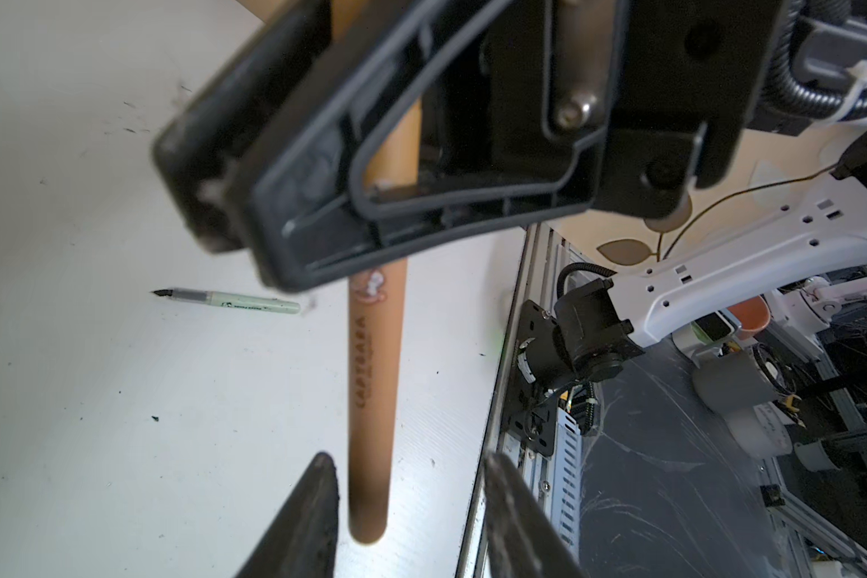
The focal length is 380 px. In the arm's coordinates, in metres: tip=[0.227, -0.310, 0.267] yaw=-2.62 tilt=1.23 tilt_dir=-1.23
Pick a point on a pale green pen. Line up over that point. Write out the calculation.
Pale green pen: at (231, 300)
Spot straight below the gripper: (247, 566)
Offset right in the picture ≈ -0.067 m
Offset up in the picture ≈ 0.184 m
Picture right, in the arm's axes = (cos(yaw), sin(yaw)) = (cos(-2.62), sin(-2.62)) = (-0.867, -0.498)
Picture up, in the arm's axes = (-sin(yaw), cos(yaw)) = (0.498, -0.867)
Move = offset right * picture right + offset up * picture up = -0.067 * (-0.867, -0.498) + 0.184 * (0.498, -0.867) = (0.150, -0.126) m
Target = tip + move = (0.227, -0.310) + (0.150, -0.126) = (0.377, -0.436) m
Length of the move = sqrt(0.150^2 + (-0.126)^2) = 0.196 m
Already lined up (within 0.02 m)? 0.196 >= 0.02, so no
